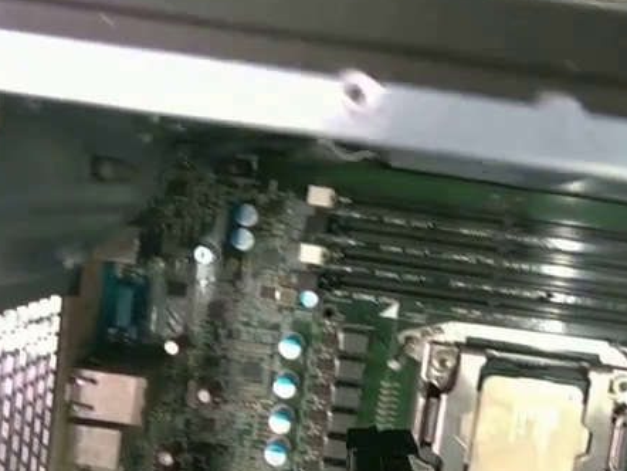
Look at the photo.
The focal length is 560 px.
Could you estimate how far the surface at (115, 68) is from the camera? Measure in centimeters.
6.5 cm
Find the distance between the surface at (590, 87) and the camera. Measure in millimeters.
62 mm
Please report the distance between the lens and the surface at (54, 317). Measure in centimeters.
18.2 cm
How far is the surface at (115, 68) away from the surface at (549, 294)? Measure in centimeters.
19.0 cm
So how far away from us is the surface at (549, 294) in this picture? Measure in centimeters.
21.1 cm
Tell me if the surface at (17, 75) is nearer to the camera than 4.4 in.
yes
